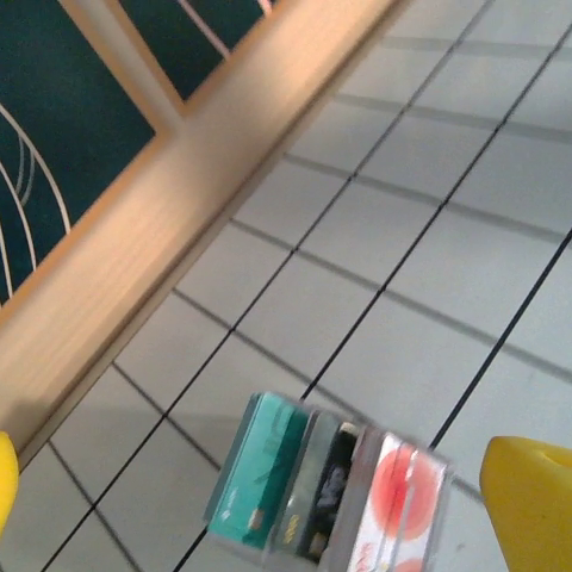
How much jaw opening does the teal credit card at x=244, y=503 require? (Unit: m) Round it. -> 0.04 metres wide.
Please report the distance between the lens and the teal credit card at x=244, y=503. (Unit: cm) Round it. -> The camera is 29 centimetres from the teal credit card at x=244, y=503.
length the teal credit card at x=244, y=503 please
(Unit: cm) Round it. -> 9 centimetres.
